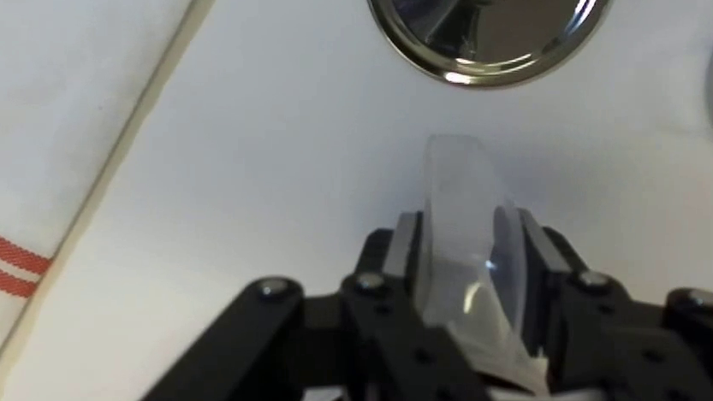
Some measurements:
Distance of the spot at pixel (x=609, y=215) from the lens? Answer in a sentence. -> It's 270 mm away.
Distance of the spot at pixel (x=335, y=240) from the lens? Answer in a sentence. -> It's 279 mm away.
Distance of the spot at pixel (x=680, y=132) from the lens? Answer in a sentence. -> It's 260 mm away.
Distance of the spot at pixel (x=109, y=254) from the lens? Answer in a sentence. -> It's 286 mm away.
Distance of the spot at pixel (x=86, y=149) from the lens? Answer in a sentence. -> It's 270 mm away.
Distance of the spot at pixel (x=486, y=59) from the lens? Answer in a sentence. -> It's 252 mm away.
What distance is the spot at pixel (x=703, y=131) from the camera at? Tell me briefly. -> Estimated at 259 mm.
